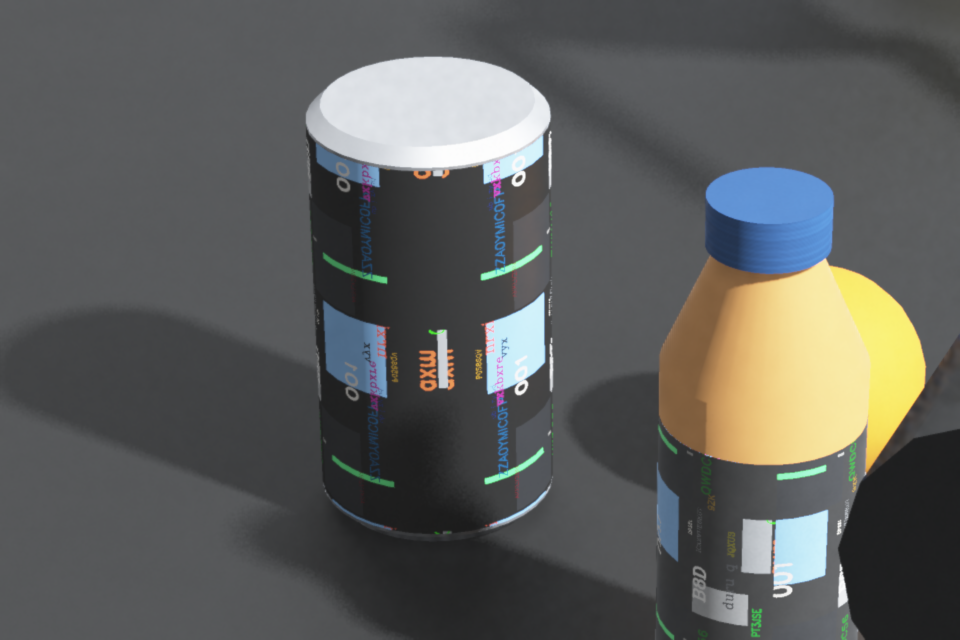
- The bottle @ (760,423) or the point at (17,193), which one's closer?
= bottle @ (760,423)
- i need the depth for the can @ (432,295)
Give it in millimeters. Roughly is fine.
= 837
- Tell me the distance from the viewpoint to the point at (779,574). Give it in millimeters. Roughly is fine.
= 761
